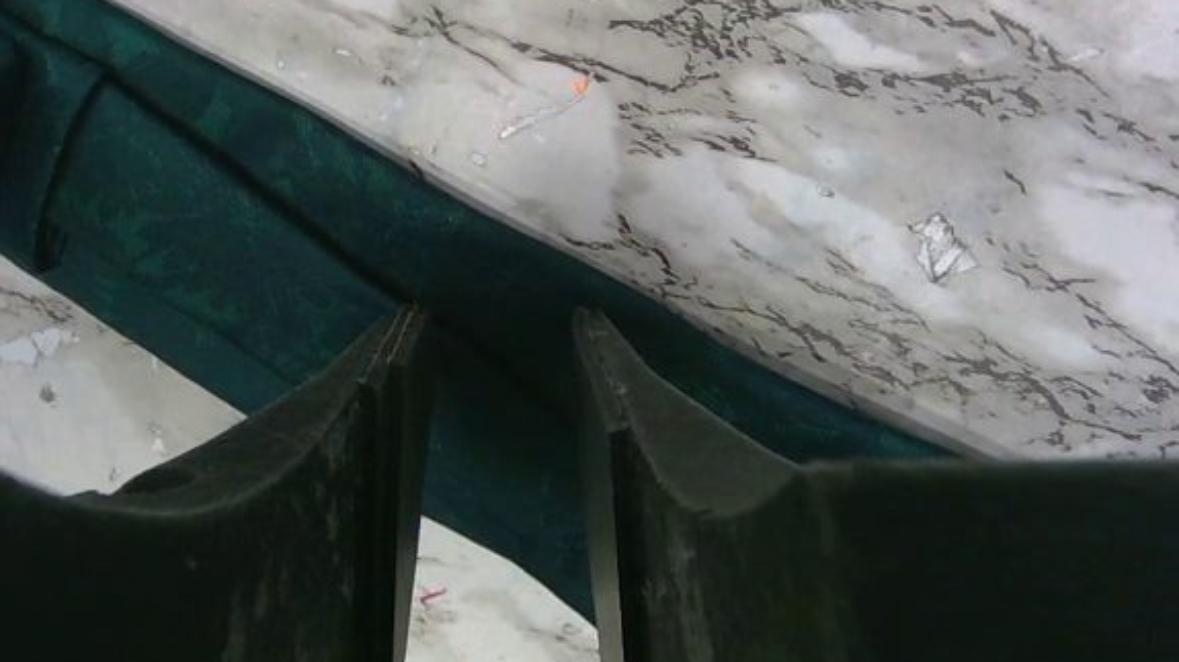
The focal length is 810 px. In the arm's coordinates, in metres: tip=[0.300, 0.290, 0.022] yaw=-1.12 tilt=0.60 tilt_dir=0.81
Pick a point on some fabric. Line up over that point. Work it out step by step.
Fabric: pixel (232, 232)
Spot straight below the gripper: (503, 320)
Error right in the picture ≈ -0.053 m
Error up in the picture ≈ 0.016 m
Picture right, in the arm's axes = (cos(yaw), sin(yaw)) = (cos(-1.12), sin(-1.12)) = (0.436, -0.900)
Picture up, in the arm's axes = (-sin(yaw), cos(yaw)) = (0.900, 0.436)
Move = error right × picture right + error up × picture up = -0.053 × (0.436, -0.900) + 0.016 × (0.900, 0.436) = (-0.009, 0.055) m
Goal = tip + move = (0.300, 0.290) + (-0.009, 0.055) = (0.291, 0.345) m
Length of the move = √((-0.009)² + 0.055²) = 0.056 m
Lined up already (within 0.02 m)? 0.056 ≥ 0.02, so no
